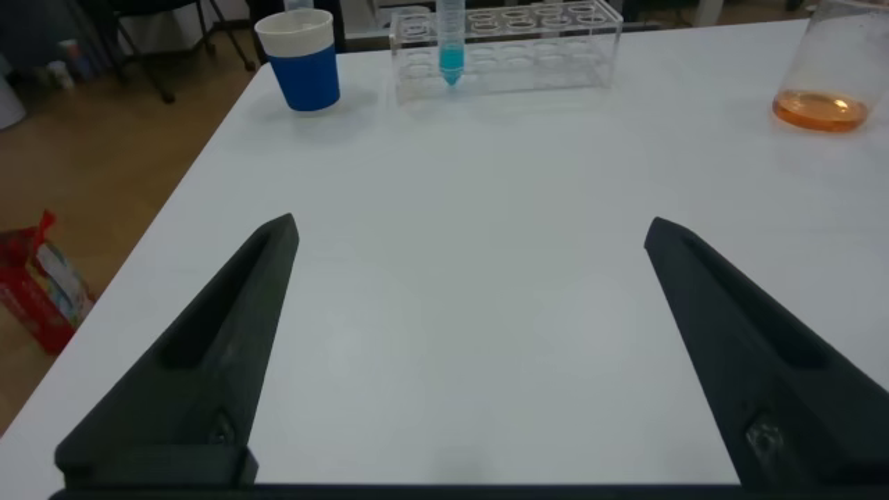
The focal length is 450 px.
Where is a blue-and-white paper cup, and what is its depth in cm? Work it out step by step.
Location: (310, 81)
Edges: (270, 63), (335, 57)
Apparent span = √((335 − 270)² + (63 − 57)²) = 65 px
Physical span ≈ 6.4 cm
Distance = focal length × physical span ÷ apparent span = 450 × 6.4 ÷ 65 = 44.3 cm
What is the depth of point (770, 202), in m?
0.34
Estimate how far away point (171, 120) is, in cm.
214.5
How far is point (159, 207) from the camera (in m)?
1.63
